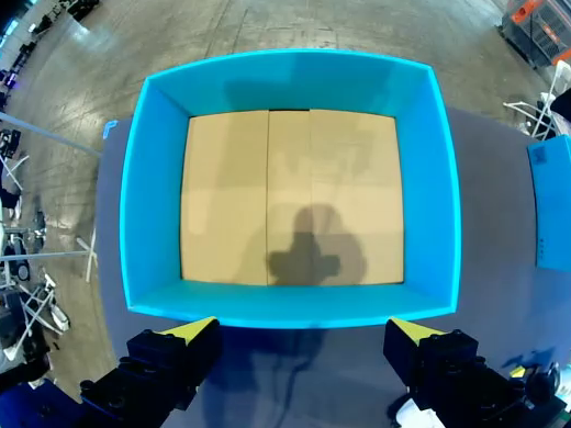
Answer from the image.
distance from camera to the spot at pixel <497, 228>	31.5 cm.
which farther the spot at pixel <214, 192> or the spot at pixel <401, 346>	The spot at pixel <214, 192>.
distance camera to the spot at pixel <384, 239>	32.8 cm.
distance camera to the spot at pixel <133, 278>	22.4 cm.
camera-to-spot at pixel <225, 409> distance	32.4 cm.
